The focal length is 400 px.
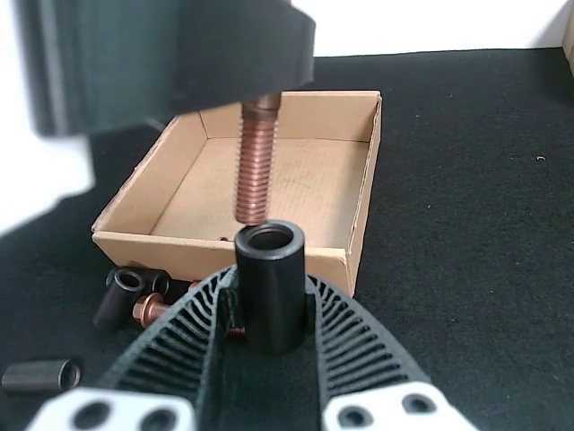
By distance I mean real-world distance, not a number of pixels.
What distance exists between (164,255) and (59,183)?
0.590 feet

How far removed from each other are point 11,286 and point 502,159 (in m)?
0.35

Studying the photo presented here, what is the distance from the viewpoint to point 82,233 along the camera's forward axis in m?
0.30

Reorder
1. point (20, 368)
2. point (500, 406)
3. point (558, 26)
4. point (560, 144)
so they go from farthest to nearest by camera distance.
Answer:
1. point (558, 26)
2. point (560, 144)
3. point (20, 368)
4. point (500, 406)

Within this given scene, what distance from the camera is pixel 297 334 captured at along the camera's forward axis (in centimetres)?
12.2

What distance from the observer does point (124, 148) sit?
1.209 ft

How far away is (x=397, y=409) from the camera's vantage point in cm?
7.5

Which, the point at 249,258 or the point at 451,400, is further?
the point at 451,400

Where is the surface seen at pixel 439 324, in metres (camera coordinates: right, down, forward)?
(0.072, 0.055, 0.207)

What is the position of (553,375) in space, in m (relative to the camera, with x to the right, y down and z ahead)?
(0.115, 0.072, 0.182)

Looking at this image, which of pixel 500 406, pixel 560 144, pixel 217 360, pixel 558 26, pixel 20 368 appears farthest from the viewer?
pixel 558 26

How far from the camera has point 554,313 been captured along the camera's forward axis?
20.1 cm

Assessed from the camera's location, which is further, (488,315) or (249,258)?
(488,315)

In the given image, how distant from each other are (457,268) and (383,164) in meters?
0.10

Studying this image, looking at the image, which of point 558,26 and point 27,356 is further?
point 558,26

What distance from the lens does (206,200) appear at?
300 millimetres

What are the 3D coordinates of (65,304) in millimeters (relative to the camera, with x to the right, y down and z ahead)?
(-147, 56, 257)

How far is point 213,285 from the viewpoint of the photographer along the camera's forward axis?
12.0cm

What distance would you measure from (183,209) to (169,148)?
4.7cm

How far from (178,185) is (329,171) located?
117 mm

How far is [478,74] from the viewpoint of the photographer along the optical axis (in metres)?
0.36

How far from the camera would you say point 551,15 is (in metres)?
0.37

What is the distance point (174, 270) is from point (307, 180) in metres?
0.11
